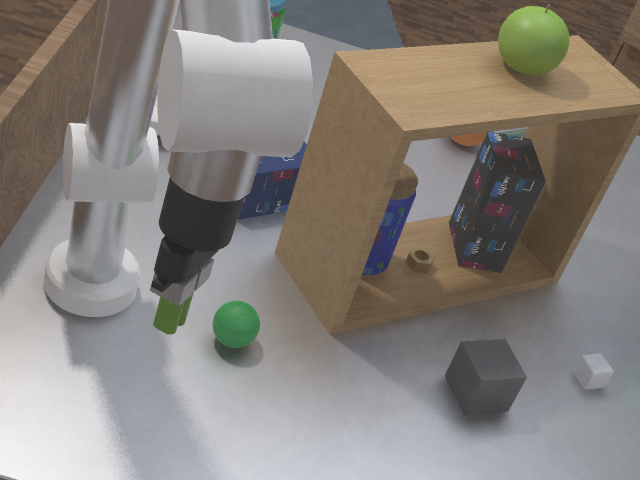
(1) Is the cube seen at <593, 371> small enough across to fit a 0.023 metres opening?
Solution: No
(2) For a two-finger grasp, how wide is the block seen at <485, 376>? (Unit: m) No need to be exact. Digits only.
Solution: 0.1
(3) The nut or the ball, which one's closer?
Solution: ball
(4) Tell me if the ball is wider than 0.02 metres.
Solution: Yes
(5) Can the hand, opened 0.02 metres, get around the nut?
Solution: No
